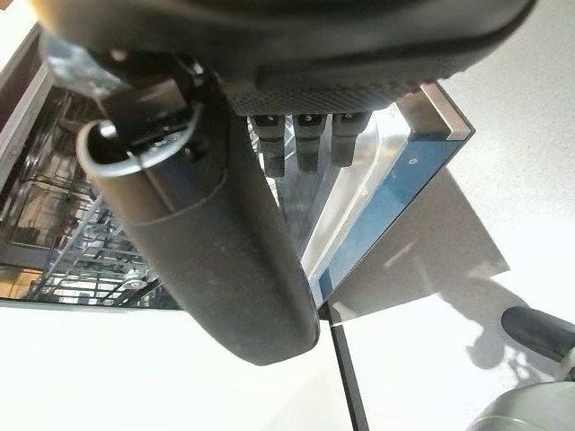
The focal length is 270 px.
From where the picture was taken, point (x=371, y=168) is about 21.6 cm away.
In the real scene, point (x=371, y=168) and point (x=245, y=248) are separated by 17.8 cm, point to point.
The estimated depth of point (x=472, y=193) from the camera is 62.9 cm.
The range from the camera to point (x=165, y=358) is 41.4 cm.
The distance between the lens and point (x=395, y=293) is 69.9 cm.
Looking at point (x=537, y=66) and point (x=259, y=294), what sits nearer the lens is point (x=259, y=294).
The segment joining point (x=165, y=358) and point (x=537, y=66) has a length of 94.7 cm.
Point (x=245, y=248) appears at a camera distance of 6.2 cm.
